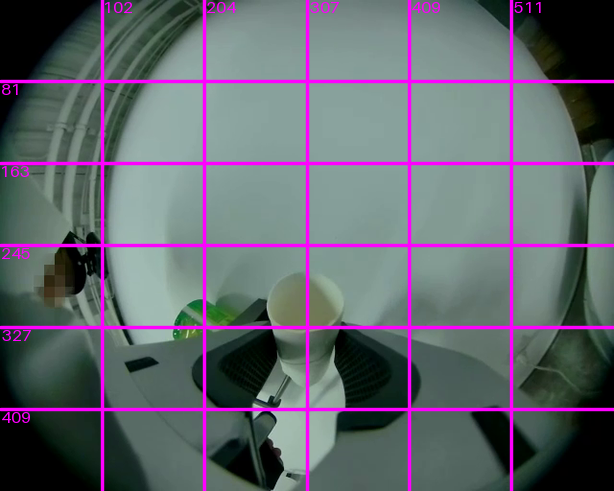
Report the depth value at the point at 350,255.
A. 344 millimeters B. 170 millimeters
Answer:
B
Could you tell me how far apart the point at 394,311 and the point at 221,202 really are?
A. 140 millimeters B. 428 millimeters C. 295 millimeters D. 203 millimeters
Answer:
C
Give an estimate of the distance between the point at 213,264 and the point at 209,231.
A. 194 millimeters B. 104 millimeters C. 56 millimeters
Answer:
C
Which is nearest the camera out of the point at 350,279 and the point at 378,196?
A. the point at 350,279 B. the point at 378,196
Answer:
B
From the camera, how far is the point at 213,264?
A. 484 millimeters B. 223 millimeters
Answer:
B
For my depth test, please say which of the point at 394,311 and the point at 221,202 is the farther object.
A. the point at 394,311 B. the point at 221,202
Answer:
B
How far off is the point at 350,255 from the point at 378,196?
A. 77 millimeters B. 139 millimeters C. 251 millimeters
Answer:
A
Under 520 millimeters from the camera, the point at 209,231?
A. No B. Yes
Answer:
B
